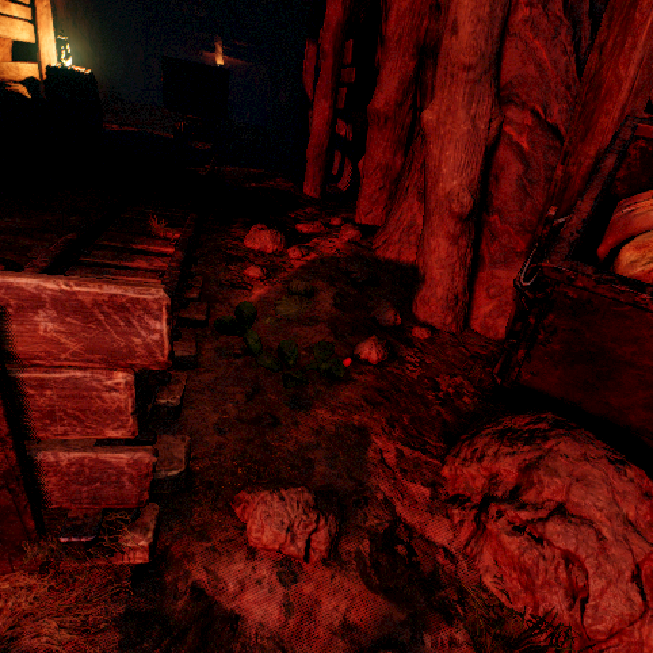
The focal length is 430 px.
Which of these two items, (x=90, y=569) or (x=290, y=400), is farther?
(x=290, y=400)

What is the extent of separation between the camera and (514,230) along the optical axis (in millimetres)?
2945

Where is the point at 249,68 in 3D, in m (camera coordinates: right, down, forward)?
(-3.21, -10.92, 19.57)

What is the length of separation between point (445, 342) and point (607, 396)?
1304mm

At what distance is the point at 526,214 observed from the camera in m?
2.95

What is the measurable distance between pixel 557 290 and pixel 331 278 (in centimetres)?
201

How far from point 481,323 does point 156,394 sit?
2191 millimetres

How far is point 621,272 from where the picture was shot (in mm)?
1506

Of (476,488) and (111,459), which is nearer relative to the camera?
(111,459)

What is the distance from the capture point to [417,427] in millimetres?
2101

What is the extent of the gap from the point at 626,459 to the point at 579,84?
9.59 feet

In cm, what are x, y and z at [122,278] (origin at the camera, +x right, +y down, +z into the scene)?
(-131, -30, 289)

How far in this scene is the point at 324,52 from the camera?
5.74 meters

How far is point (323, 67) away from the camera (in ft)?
19.2

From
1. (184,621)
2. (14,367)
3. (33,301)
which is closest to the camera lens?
(33,301)

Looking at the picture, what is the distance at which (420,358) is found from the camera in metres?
2.64

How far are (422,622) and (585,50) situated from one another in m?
3.91

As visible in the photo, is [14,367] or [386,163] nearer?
[14,367]

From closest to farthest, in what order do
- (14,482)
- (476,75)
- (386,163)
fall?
(14,482)
(476,75)
(386,163)

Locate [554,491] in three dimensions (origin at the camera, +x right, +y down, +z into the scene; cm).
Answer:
(82, 59, 147)

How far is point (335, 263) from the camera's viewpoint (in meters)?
3.53

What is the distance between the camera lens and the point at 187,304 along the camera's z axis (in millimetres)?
2614

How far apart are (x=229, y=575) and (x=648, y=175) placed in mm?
2330
